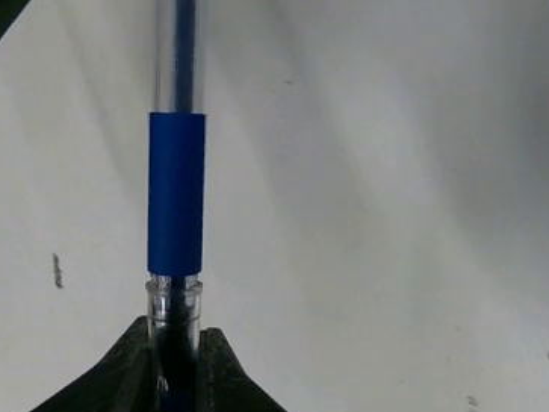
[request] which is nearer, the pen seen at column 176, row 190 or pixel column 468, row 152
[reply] the pen seen at column 176, row 190
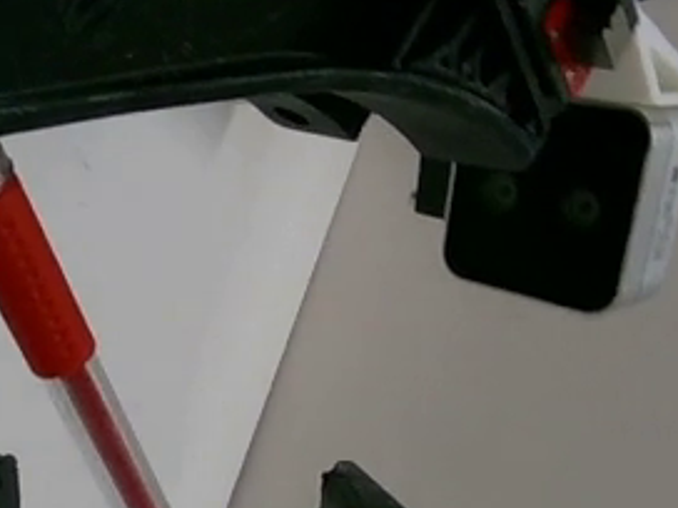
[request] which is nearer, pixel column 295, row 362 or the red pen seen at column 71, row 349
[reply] the red pen seen at column 71, row 349
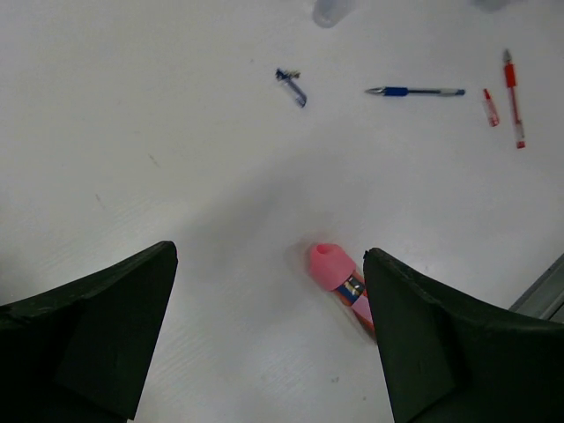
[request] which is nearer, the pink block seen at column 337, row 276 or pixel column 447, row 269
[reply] the pink block seen at column 337, row 276
